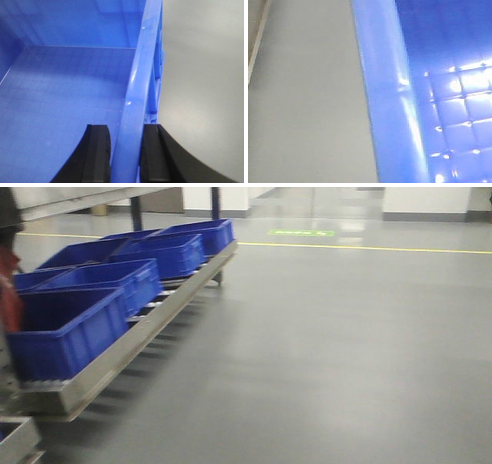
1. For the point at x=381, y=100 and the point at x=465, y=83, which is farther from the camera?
point at x=465, y=83
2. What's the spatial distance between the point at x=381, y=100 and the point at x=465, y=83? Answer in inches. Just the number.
8.1
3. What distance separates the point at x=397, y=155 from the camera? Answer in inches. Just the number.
4.1
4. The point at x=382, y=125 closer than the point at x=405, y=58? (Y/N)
Y
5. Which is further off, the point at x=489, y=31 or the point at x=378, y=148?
point at x=489, y=31
